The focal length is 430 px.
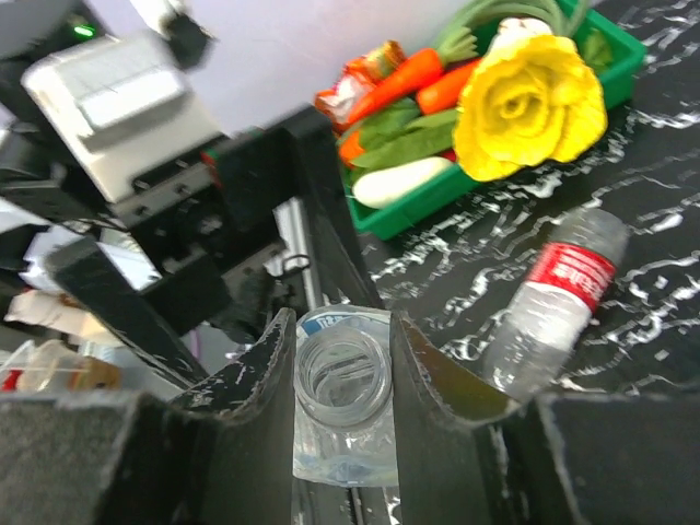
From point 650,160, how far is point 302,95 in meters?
0.48

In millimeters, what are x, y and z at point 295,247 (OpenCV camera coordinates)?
(-93, -31, 684)

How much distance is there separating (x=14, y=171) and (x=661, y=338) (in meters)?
0.49

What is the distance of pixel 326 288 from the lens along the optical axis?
0.61m

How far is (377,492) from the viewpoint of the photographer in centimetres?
7.0

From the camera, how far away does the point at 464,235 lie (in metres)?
0.53

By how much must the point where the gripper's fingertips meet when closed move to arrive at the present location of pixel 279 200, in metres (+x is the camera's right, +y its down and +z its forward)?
(-0.038, -0.055, 0.078)

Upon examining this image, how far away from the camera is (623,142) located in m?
0.47

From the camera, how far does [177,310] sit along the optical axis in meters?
0.22

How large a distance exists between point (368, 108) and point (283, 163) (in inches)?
16.02

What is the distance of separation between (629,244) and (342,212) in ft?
1.12

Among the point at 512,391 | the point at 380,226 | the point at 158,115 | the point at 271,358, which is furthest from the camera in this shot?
the point at 380,226

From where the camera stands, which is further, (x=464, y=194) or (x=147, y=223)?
(x=464, y=194)

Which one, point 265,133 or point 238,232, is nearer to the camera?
point 265,133

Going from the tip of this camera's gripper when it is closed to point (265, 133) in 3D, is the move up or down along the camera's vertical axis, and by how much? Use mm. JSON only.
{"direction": "up", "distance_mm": 82}

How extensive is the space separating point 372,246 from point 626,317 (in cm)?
31.6

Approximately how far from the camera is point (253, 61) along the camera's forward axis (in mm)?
613

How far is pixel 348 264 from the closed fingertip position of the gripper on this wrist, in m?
0.08

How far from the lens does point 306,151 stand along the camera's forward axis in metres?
0.21

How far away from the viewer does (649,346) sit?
1.235 feet

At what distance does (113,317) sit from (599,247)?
1.266 ft

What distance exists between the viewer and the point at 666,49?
498 millimetres

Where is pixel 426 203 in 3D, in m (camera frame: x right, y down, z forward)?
(0.091, -0.080, 0.542)

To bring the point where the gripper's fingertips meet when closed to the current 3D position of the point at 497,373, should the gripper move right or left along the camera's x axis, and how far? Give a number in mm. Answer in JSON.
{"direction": "right", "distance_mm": 132}

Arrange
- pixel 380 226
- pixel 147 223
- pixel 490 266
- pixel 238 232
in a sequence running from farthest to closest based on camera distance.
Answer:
pixel 380 226, pixel 490 266, pixel 238 232, pixel 147 223

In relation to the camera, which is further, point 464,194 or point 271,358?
point 464,194

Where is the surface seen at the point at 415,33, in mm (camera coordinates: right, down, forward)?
(89, -341, 620)
